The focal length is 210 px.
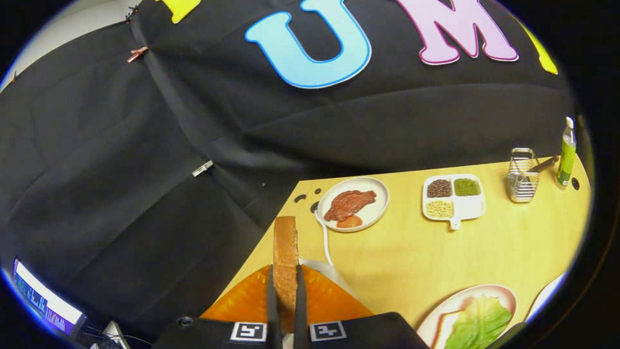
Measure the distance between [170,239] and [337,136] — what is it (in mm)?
780

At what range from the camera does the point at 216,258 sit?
2.688 ft

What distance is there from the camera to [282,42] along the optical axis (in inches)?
19.88

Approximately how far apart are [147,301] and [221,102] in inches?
39.37

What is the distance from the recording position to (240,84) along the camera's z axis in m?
0.65

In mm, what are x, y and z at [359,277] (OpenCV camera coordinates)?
(108, 240, 377)

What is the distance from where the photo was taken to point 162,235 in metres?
0.65

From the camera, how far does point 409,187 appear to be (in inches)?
21.81

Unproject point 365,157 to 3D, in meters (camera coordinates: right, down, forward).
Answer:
(0.186, -0.066, 0.687)

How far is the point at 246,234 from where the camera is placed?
38.47 inches

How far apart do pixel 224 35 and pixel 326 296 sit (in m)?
0.81

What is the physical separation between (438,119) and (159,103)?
41.14 inches

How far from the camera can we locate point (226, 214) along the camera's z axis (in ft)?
2.98

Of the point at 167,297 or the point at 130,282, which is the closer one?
the point at 130,282

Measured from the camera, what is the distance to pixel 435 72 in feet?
1.38

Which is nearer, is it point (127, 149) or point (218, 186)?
point (127, 149)

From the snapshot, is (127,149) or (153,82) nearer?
(127,149)
